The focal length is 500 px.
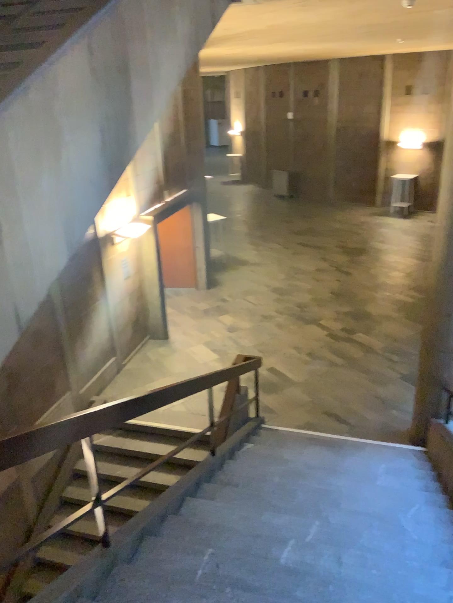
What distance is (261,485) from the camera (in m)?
3.95

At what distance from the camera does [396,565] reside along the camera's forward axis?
111 inches

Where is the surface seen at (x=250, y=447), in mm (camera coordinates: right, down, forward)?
(241, 1499, 4914)

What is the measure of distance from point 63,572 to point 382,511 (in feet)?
7.66

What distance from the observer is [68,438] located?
2.16 meters

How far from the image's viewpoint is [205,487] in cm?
382

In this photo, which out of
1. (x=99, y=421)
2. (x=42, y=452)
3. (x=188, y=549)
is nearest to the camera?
(x=42, y=452)

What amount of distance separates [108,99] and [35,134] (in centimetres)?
76

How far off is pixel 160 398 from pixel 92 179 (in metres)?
1.31

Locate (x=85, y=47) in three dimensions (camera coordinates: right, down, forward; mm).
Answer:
(-685, -1209, 2441)

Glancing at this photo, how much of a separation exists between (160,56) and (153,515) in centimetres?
287

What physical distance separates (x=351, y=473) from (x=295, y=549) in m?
1.69

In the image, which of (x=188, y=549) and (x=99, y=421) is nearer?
(x=99, y=421)

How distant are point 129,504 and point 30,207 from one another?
189cm

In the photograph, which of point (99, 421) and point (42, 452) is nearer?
point (42, 452)

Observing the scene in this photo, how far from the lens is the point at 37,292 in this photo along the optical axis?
7.16 feet

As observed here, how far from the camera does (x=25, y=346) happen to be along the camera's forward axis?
6.88 ft

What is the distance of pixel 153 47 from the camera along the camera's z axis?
3086 mm

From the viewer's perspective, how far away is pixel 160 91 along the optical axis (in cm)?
326

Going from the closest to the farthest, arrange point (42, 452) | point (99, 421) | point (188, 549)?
1. point (42, 452)
2. point (99, 421)
3. point (188, 549)

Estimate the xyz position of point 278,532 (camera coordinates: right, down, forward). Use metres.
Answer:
(0.33, 1.49, 3.14)

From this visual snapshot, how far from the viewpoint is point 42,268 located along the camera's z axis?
7.28ft
